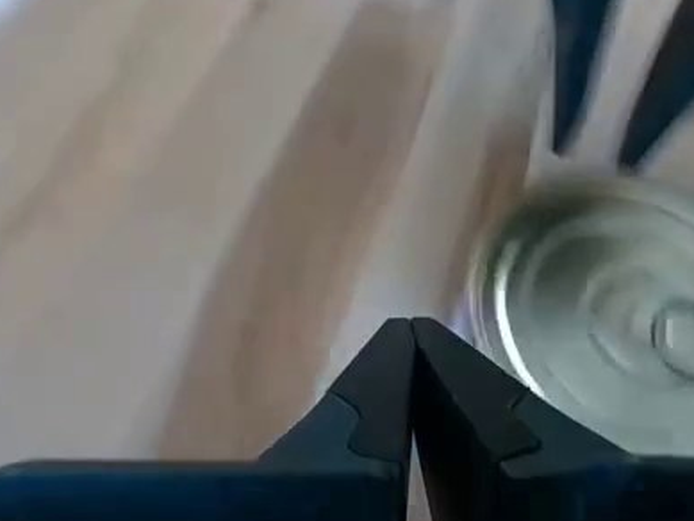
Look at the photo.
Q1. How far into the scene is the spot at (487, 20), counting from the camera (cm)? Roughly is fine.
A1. 25 centimeters, roughly.

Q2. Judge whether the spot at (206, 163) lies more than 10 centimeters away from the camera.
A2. yes

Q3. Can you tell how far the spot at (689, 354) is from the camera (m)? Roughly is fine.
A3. I'd say 0.18 meters.

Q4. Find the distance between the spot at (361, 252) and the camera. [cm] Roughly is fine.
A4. Its depth is about 19 centimeters.

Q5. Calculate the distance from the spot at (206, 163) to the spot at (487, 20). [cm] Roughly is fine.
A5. Around 14 centimeters, point to point.

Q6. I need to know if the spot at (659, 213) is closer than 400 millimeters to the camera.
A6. yes

